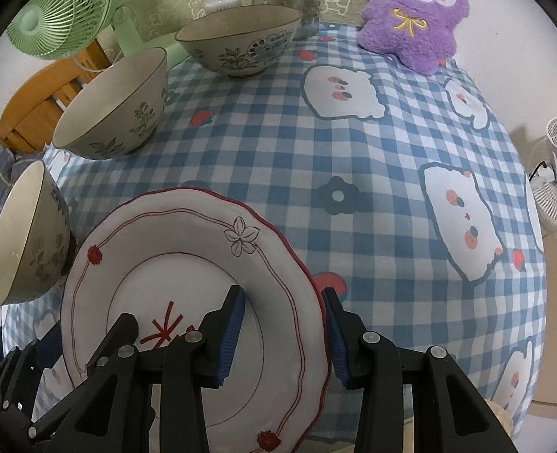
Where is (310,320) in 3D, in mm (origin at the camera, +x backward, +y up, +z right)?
(-99, -43, 14)

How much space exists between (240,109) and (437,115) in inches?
8.10

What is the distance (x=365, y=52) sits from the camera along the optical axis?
0.750 ft

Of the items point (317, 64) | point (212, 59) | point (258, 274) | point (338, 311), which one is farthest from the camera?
point (317, 64)

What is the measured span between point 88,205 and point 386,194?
0.867 feet

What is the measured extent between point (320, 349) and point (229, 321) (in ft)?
0.139

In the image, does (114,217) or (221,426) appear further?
(114,217)

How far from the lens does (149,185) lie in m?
0.168

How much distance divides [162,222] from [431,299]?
0.587 feet

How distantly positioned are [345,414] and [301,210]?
0.444ft

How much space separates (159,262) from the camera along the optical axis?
0.446ft

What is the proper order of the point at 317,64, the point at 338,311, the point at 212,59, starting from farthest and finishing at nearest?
1. the point at 317,64
2. the point at 212,59
3. the point at 338,311

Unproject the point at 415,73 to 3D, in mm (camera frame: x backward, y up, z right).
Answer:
(-211, 203, 177)

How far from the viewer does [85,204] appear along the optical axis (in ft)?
0.553

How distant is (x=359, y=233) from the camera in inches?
5.58

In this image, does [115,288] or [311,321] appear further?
[115,288]

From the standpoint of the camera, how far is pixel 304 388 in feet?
0.291

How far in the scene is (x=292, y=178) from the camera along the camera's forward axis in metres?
0.160

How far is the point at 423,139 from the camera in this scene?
170mm

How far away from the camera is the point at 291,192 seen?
15.6 cm

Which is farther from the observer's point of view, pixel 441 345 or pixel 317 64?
pixel 317 64

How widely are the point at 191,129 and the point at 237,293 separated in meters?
0.157

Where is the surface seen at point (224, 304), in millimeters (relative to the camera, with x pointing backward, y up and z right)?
(-100, -36, -25)
